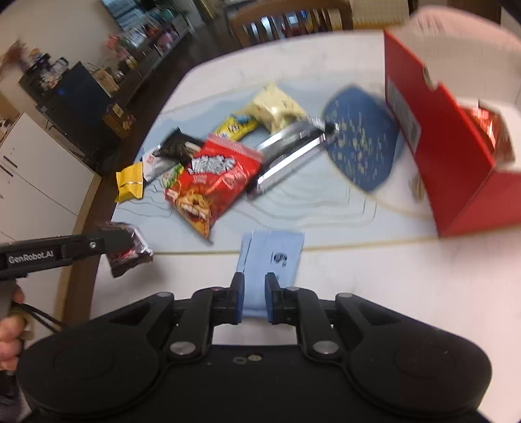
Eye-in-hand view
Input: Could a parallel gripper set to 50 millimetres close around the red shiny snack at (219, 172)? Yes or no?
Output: no
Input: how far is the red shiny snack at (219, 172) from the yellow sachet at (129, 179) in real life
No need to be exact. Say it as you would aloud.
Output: one hundred seventy-one millimetres
